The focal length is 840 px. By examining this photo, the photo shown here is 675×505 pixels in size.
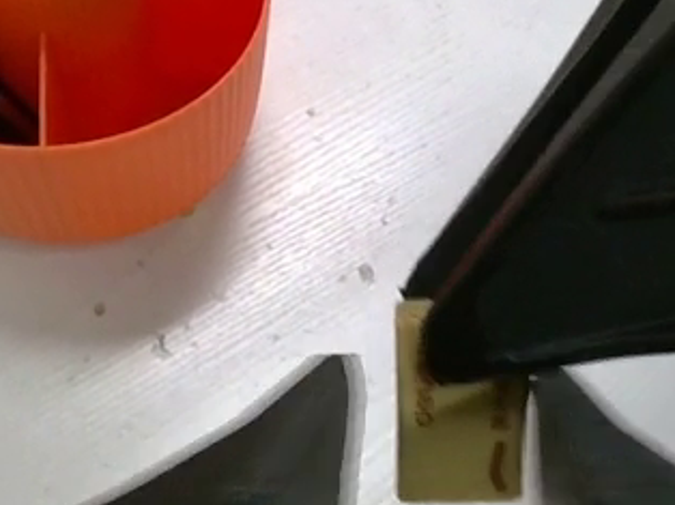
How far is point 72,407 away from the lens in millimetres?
332

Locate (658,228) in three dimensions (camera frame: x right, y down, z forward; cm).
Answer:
(4.7, -0.4, 11.9)

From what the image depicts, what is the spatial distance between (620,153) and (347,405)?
5.9 centimetres

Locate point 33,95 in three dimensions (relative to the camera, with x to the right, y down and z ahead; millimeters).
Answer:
(-103, -54, 311)

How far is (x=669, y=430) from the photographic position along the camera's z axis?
357 mm

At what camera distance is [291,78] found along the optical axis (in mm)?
404

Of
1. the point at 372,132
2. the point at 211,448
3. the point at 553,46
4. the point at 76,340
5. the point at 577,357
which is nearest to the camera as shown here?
the point at 211,448

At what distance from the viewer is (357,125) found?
39.9 cm

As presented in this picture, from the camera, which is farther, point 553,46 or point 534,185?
point 553,46

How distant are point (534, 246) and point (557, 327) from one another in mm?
14

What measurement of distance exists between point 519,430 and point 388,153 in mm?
270

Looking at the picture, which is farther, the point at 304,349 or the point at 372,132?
the point at 372,132

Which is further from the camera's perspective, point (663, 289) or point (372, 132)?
point (372, 132)

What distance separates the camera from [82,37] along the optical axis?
29.0 centimetres

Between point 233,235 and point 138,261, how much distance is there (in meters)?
0.039

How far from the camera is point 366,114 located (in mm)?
402

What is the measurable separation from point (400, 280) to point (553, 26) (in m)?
0.174

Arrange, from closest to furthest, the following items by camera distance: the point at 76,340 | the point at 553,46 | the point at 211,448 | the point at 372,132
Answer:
the point at 211,448 < the point at 76,340 < the point at 372,132 < the point at 553,46

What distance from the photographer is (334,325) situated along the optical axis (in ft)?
1.174

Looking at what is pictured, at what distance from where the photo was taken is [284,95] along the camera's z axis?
40.0 centimetres

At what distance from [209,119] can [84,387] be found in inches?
4.59

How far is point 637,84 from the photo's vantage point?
4.40 inches

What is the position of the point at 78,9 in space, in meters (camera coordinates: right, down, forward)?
(-0.079, -0.075, 0.279)
